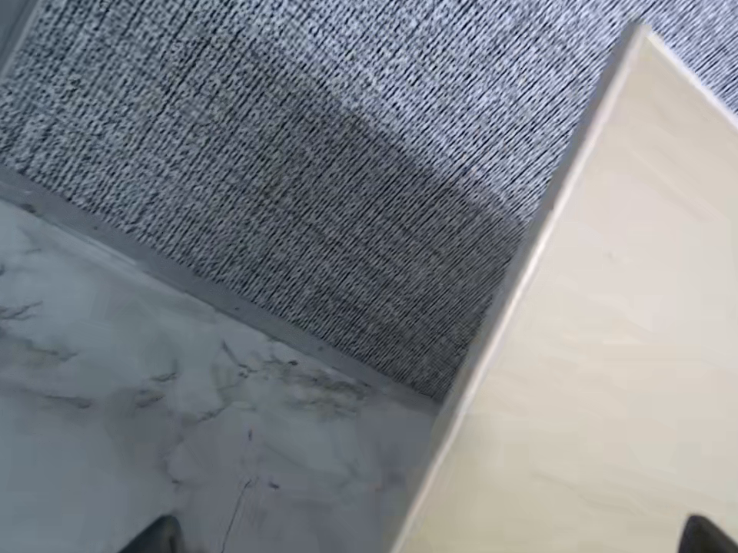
Is the point at (559,508) set back farther from the camera than the point at (41,292)? Answer in JSON.
Answer:
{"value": false}
Is the point at (511,351) set back farther from the camera than the point at (705,291)? Answer in JSON.
Answer:
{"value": false}
Is the point at (439,299) set back farther from the camera than the point at (586,472)? Answer in JSON.
Answer:
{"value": true}
How far from the point at (511,351) is the point at (586,472)? (Unit: centimeters) Answer in JSON.
Answer:
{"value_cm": 4.9}
I want to know how far the point at (561,336) is from the camera. (Unit: centimeters) Answer in JSON.
Answer:
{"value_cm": 13.3}
How far is the point at (705,291) away from the point at (561,336)? (Unit: centimeters) Answer in JSON.
Answer:
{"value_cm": 5.5}
Say how far the point at (559,508) is from the point at (41,292). (Unit: centimeters) Answer in JSON.
Answer:
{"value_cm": 28.9}
